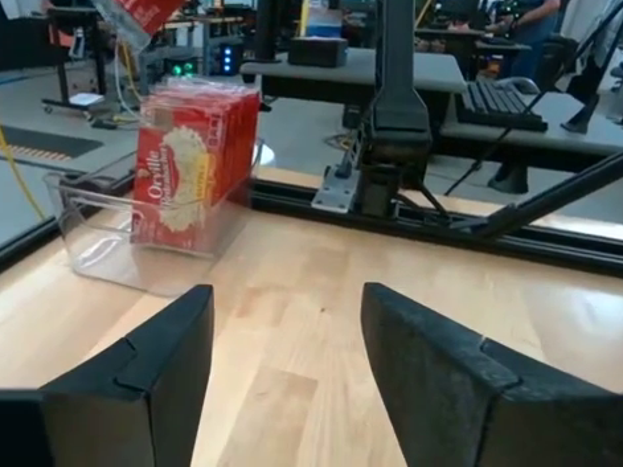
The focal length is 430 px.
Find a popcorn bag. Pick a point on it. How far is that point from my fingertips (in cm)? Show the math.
Where the fingertips would meet: at (289, 307), depth ≈ 11.0 cm
Popcorn bag: at (197, 134), depth ≈ 45.8 cm
Ahead = object depth − fingertip depth = 45.8 − 11.0 = 34.8 cm
Right of the fingertips ≈ -6.5 cm
Down from the fingertips ≈ -12.4 cm
Distance = √(ahead² + right² + down²) = √(34.8² + (-6.5)² + (-12.4)²) = 37.5 cm
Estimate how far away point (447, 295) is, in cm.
45.2
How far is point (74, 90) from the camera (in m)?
4.680
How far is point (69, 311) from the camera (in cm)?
40.5
